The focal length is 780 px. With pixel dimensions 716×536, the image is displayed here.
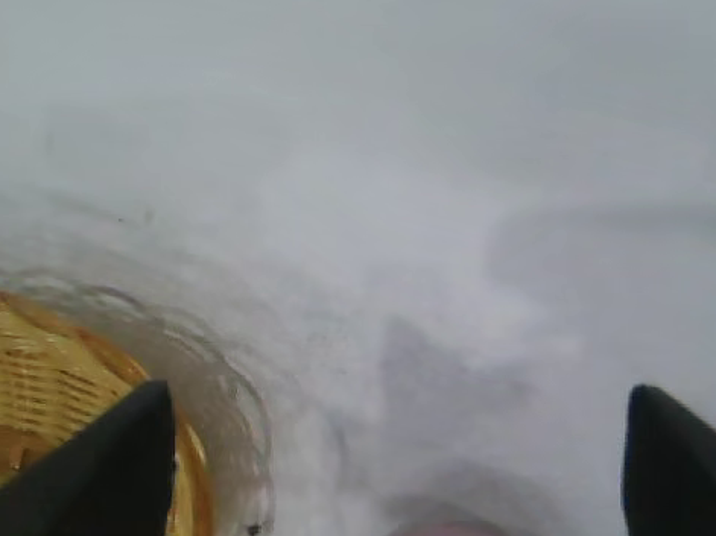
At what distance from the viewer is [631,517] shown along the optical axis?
0.355 feet

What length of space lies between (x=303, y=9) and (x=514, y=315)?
127mm

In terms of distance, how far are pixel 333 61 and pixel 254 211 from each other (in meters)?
0.057

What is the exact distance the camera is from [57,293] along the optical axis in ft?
0.951

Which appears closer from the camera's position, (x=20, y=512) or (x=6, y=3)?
(x=20, y=512)

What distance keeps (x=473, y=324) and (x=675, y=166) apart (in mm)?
76

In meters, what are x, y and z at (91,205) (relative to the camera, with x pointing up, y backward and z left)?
(0.023, -0.288, 0.096)

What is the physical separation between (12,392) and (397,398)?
137mm

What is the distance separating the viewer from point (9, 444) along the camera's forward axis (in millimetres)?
284

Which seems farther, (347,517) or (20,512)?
(347,517)

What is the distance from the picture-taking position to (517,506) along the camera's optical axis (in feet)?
0.762

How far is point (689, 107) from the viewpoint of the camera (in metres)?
0.222

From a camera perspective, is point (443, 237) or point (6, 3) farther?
point (6, 3)

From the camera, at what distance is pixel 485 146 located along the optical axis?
0.793ft

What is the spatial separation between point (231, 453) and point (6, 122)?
0.153 m

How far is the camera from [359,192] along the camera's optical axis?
0.255 meters

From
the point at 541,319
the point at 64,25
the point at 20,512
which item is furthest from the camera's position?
the point at 64,25

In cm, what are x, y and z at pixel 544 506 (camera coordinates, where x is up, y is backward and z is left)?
(-7.0, -22.9, -5.5)

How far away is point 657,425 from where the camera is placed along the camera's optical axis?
0.341 feet

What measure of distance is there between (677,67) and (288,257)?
13.5cm

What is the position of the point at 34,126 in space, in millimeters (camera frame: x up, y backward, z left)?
(53, -299, 121)

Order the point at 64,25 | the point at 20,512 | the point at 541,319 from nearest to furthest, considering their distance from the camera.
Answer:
1. the point at 20,512
2. the point at 541,319
3. the point at 64,25

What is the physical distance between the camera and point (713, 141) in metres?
0.219
